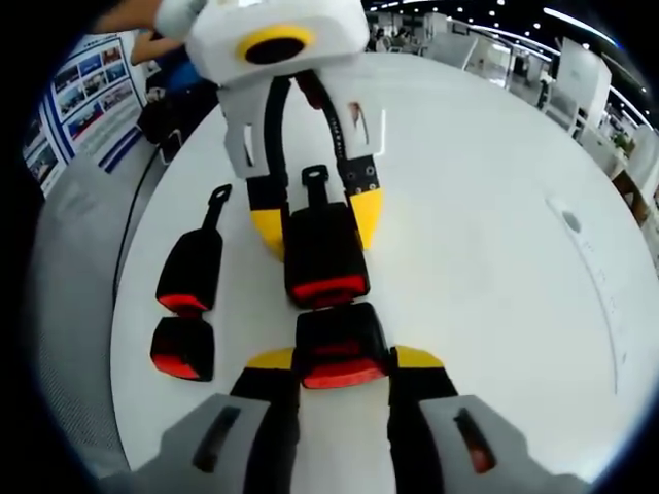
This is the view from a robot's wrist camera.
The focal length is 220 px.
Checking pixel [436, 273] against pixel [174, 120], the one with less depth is pixel [436, 273].
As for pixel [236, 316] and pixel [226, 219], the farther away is pixel [226, 219].
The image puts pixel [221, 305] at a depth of fifteen centimetres.
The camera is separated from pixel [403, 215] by eighteen centimetres.
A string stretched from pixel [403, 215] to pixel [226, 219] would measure seventeen centimetres.
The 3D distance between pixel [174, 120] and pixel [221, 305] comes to one hundred sixty-two centimetres.
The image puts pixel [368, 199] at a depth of fourteen centimetres.
